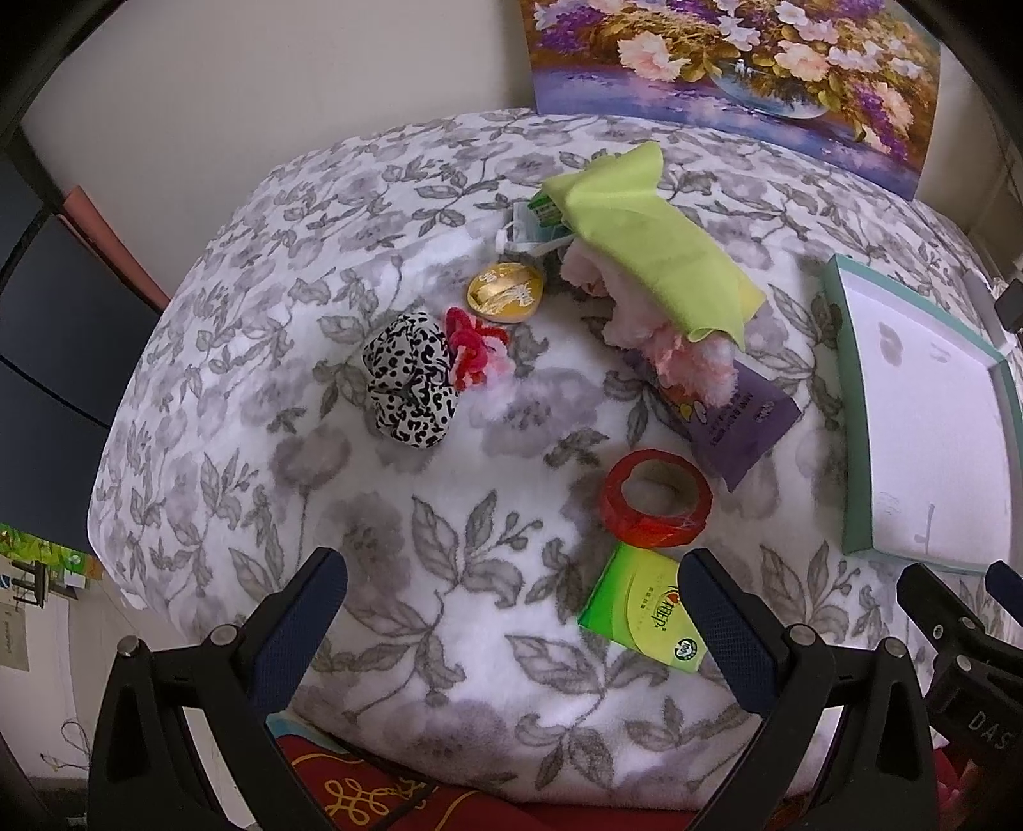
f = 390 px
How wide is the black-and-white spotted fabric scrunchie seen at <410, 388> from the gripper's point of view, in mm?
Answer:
49 millimeters
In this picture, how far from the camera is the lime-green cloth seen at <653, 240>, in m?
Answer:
0.154 meters
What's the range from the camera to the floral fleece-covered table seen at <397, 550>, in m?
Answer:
0.214 meters
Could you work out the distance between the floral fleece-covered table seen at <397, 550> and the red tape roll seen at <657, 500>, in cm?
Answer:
14.8 centimeters
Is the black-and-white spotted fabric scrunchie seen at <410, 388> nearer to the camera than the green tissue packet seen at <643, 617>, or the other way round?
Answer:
the green tissue packet
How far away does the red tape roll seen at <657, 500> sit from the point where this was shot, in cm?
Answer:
20.0 centimeters
